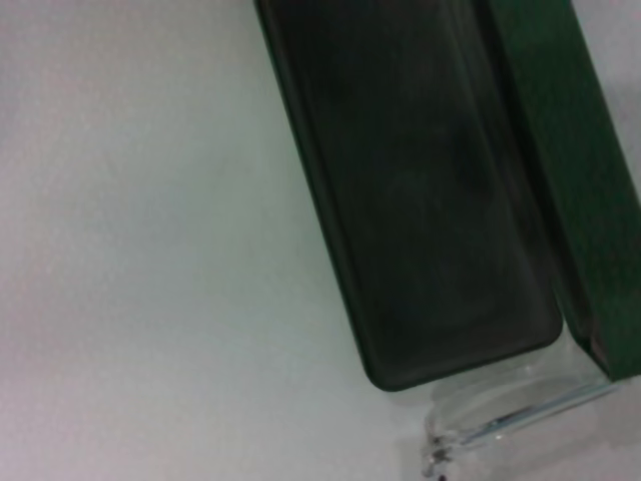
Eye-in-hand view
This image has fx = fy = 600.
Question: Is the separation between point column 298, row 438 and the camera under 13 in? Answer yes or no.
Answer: yes

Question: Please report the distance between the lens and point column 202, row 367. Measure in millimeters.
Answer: approximately 195 mm

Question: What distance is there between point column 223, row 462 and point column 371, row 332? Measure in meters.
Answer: approximately 0.06 m

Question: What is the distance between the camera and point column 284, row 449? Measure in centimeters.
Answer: approximately 19 cm

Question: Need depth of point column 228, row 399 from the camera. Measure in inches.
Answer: approximately 8 in

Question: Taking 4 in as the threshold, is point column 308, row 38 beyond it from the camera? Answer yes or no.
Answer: yes

